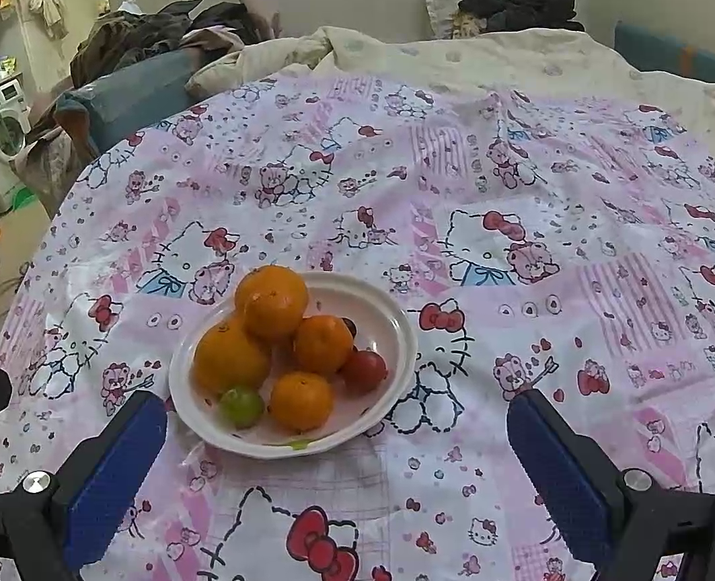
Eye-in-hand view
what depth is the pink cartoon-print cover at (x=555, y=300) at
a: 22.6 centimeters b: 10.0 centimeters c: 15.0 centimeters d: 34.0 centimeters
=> d
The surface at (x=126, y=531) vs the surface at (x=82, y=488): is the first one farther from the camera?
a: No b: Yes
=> b
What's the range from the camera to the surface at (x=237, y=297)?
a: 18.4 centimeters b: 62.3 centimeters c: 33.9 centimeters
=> c
